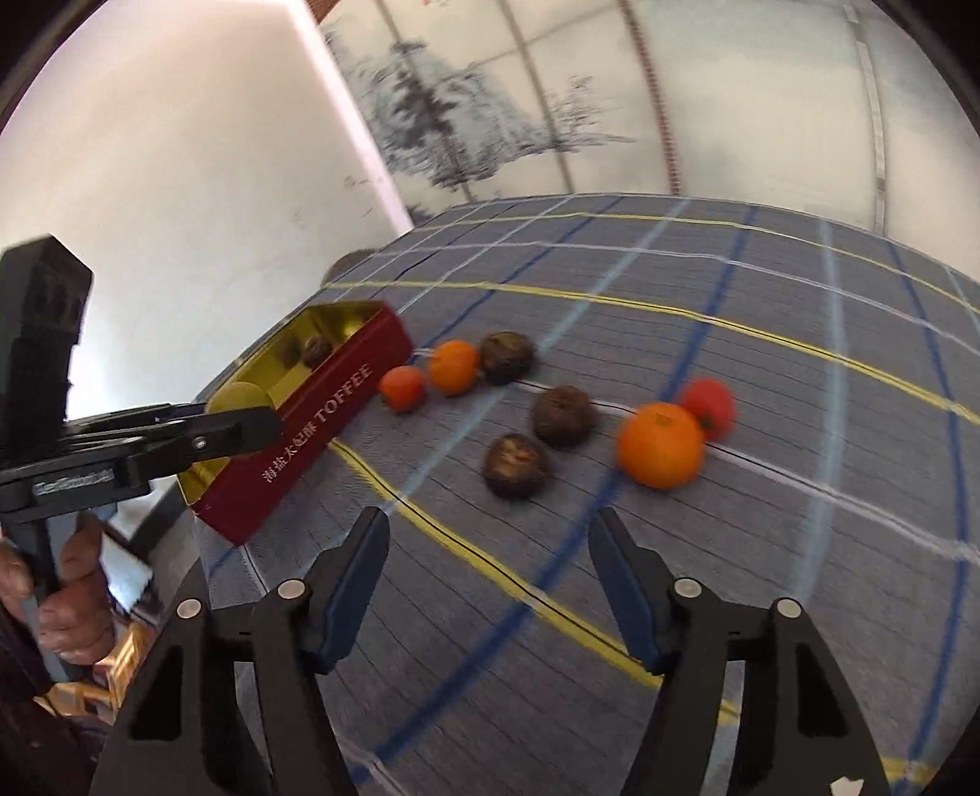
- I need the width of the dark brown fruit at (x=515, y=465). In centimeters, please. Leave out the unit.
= 3.2
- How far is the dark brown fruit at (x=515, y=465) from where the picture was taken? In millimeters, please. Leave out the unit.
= 176
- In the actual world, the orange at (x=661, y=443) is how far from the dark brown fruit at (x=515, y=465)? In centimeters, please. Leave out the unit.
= 6.8
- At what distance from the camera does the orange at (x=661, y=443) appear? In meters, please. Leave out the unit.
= 0.145
